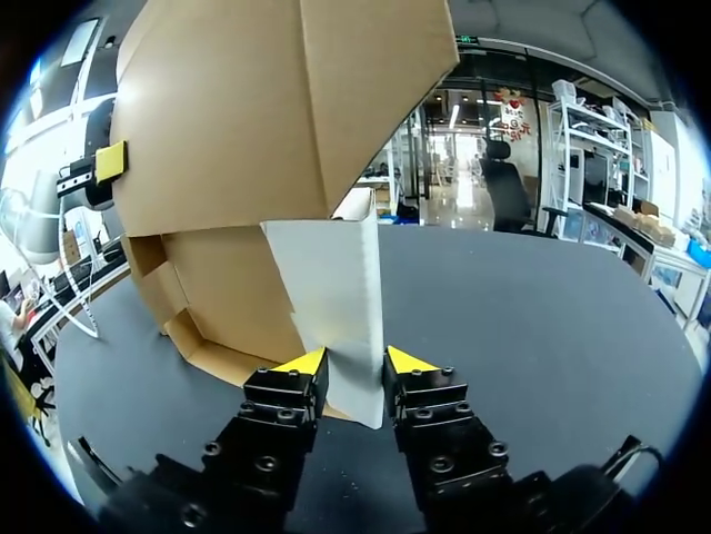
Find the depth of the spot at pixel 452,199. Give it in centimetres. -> 345.1 centimeters
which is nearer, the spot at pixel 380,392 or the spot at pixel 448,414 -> the spot at pixel 448,414
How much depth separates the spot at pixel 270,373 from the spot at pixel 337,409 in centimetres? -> 5.5 centimeters
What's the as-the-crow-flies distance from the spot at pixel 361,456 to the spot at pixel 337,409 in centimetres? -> 3.9 centimeters
